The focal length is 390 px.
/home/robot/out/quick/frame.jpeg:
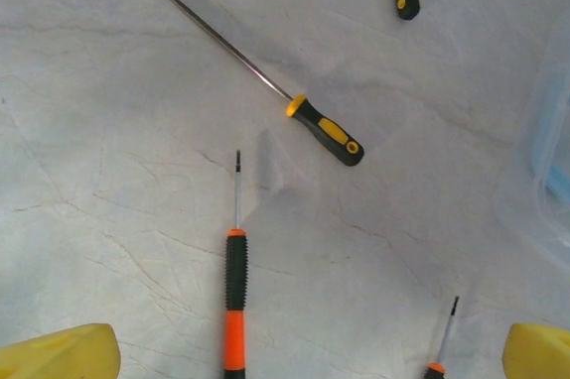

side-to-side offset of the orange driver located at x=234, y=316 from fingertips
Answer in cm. left by 4.2 cm
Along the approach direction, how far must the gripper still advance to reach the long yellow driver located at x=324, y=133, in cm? 18.4 cm
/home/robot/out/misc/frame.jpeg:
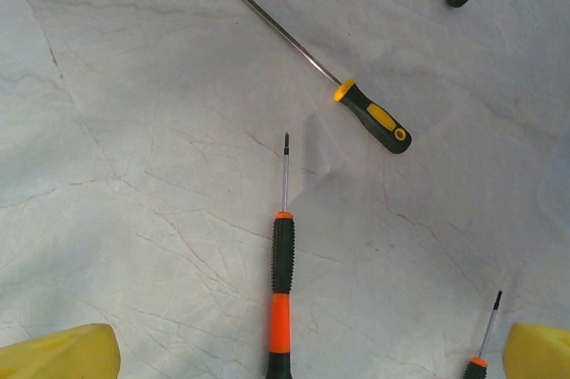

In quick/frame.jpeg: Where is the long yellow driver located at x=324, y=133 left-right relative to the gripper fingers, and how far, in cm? right by 1.0 cm
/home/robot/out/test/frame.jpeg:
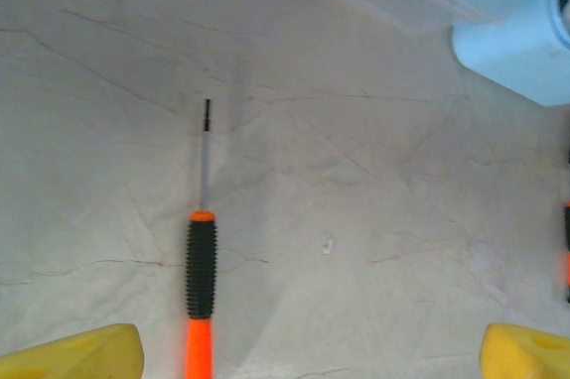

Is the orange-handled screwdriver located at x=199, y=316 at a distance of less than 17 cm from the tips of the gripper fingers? yes
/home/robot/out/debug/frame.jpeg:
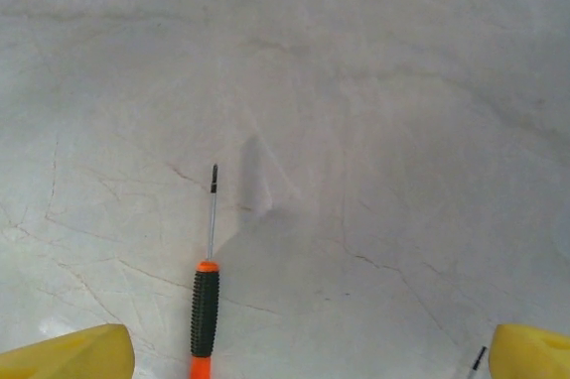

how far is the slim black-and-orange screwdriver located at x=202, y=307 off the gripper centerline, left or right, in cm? left by 5.2 cm
